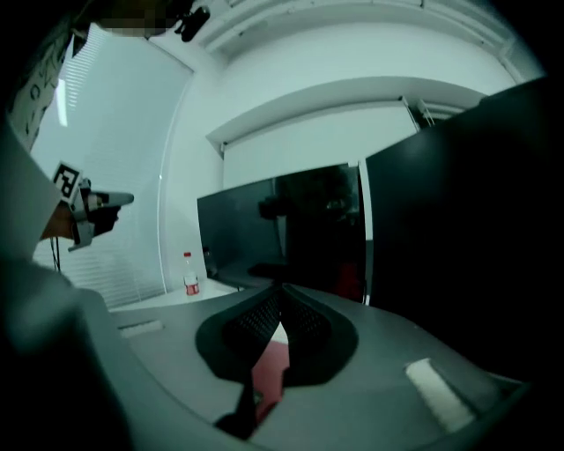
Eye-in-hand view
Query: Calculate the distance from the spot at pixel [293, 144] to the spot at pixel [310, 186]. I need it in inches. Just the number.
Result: 19.8
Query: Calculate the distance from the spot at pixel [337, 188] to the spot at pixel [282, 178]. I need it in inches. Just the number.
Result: 5.9
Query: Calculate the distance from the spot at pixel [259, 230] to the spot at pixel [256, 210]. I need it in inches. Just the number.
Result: 2.5
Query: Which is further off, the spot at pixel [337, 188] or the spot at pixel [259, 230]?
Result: spot at pixel [259, 230]
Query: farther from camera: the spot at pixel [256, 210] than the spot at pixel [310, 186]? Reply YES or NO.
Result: YES
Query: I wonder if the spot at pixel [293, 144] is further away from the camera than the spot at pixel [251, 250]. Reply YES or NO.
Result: YES
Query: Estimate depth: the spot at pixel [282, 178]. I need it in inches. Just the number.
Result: 14.1
